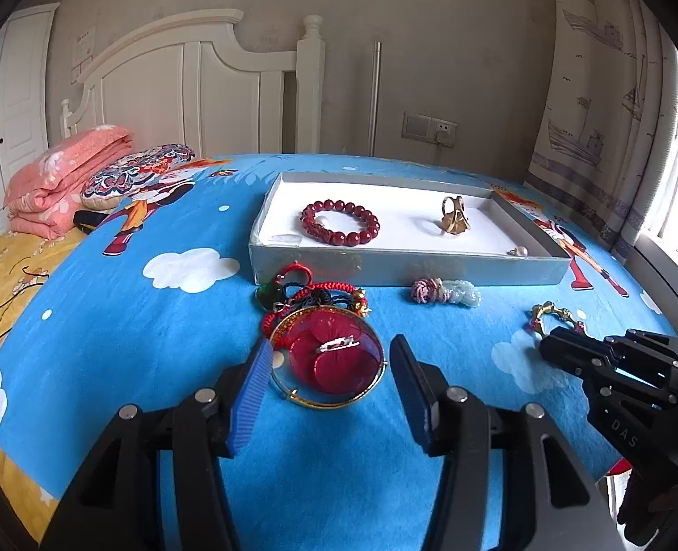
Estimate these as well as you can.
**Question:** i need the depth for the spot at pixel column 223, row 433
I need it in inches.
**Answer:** 2.5 in

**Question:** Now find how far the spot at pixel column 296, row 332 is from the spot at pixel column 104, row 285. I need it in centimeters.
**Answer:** 18.1 cm

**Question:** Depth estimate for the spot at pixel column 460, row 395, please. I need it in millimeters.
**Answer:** 73 mm

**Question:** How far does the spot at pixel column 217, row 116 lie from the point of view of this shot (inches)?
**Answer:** 30.6 in

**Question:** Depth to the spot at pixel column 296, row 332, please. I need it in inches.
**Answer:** 5.6 in

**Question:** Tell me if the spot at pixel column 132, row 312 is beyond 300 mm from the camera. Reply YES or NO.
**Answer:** NO

